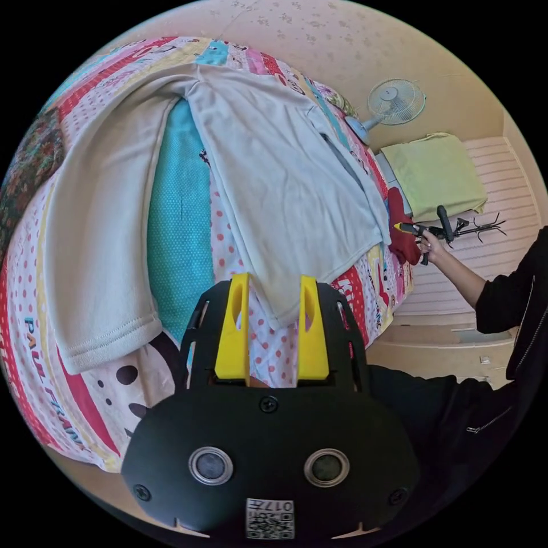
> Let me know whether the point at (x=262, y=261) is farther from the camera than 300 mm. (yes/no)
No.
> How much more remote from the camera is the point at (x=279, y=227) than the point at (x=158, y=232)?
97 mm.
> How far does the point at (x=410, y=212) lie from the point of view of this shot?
1400 mm.
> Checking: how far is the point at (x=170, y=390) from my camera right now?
129 mm.
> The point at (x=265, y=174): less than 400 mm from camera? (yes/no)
Yes.
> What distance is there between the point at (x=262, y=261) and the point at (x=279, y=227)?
71 mm.
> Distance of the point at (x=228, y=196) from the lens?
199 mm.
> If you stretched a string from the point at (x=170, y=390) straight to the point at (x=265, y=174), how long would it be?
340 mm.
